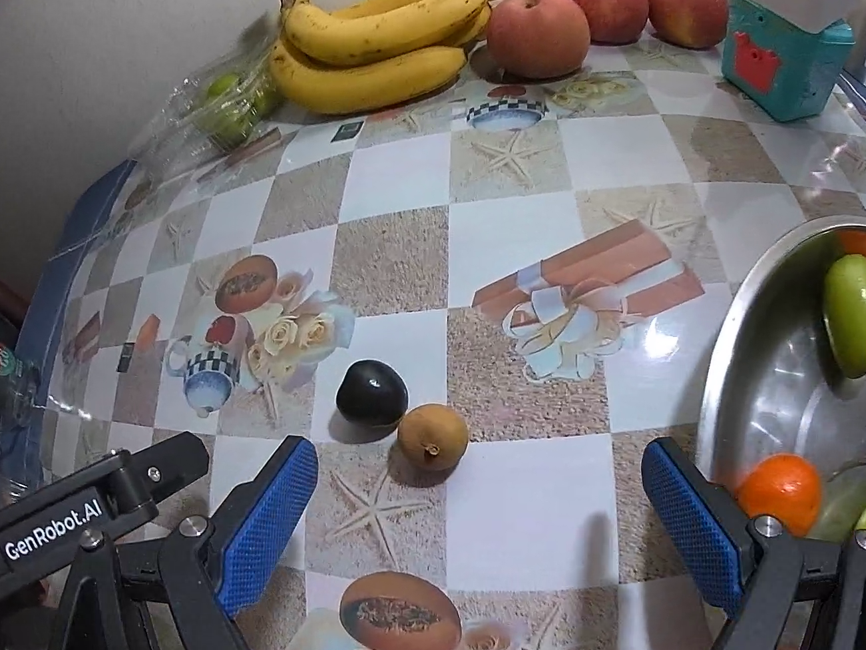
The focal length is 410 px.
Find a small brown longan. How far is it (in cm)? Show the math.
Pixel: (431, 437)
Edges: (408, 412), (458, 462)
Apparent size = sqrt((458 - 408)^2 + (462 - 412)^2) = 71 px
Real size ≈ 2.6 cm
Distance from the camera = focal length * real size / apparent size = 410 * 2.6 / 71 = 15.0 cm
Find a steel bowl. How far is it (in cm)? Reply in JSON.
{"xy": [752, 361], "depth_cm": 13.8}
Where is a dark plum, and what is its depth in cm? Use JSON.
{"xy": [372, 391], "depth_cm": 15.6}
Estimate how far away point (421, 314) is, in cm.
18.9
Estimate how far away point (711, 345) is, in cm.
15.6
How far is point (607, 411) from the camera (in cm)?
15.5
